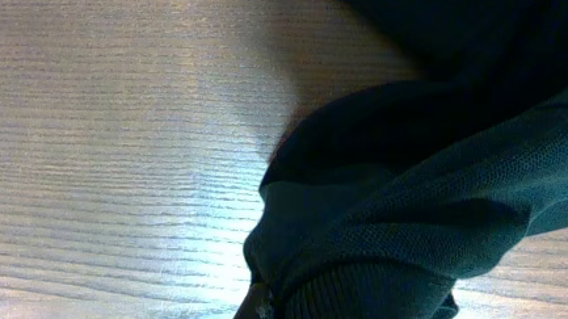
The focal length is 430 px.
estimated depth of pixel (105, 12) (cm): 22.3
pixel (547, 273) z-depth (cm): 23.8
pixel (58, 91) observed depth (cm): 23.1
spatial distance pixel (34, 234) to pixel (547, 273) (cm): 29.4
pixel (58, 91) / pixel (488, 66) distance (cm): 22.7
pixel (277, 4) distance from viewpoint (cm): 21.8
